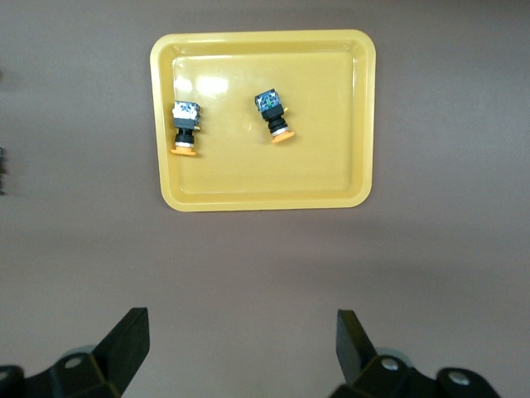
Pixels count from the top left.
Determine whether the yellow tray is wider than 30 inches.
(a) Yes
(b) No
(b)
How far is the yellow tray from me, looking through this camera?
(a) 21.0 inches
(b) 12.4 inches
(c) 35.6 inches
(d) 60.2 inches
(a)
